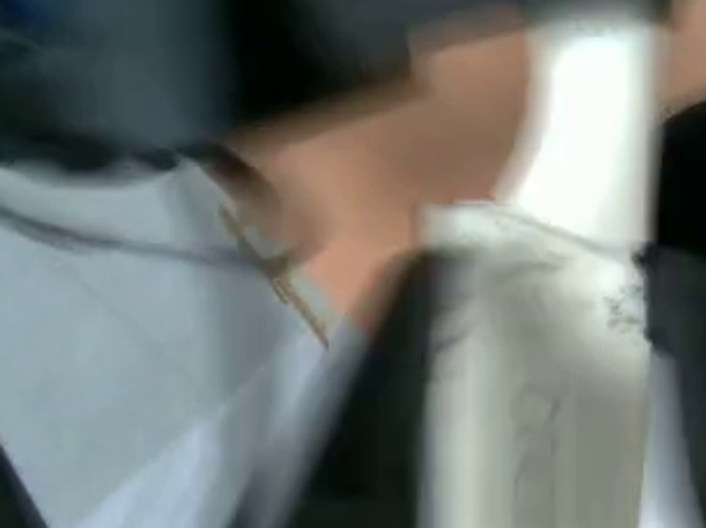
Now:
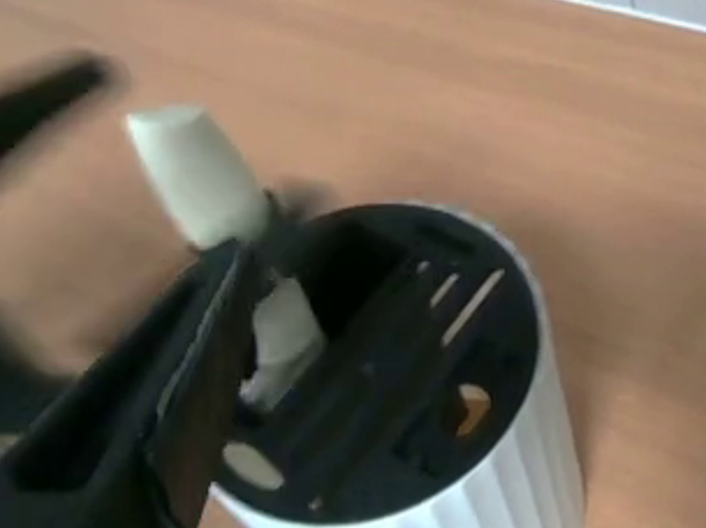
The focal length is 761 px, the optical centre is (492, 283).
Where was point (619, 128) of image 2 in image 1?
out of view
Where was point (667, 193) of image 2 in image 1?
out of view
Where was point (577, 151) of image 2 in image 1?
out of view
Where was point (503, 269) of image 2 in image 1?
out of view
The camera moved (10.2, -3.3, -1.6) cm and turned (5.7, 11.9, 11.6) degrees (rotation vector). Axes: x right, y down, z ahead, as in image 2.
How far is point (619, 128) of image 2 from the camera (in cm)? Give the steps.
Match in image 1: out of view, so can't triangulate
Estimated depth ≈ 64.1 cm
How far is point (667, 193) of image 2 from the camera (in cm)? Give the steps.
Match in image 1: out of view, so can't triangulate
Estimated depth ≈ 59.1 cm
